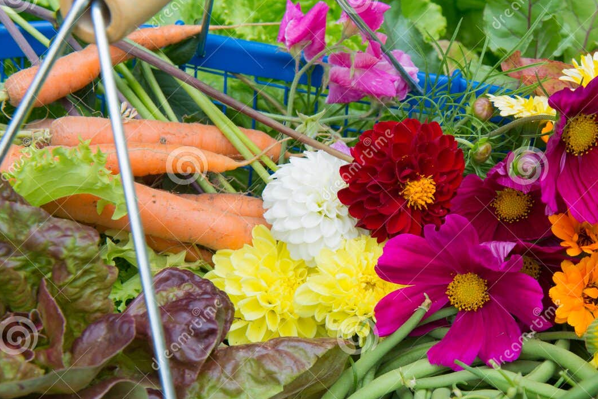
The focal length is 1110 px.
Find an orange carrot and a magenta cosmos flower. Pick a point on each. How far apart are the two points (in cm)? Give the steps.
Orange carrot: pixel (156, 134), depth ≈ 68.1 cm
Magenta cosmos flower: pixel (462, 290), depth ≈ 60.1 cm
Offset across the image ≈ 20.9 cm
Depth offset = 68.1 − 60.1 = 8.0 cm
Distance = √(offset across the image² + depth offset²) = √(20.9² + 8.0²) = 22.4 cm
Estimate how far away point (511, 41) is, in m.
0.82
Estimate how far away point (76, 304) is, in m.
0.55
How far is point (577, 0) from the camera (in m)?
0.84
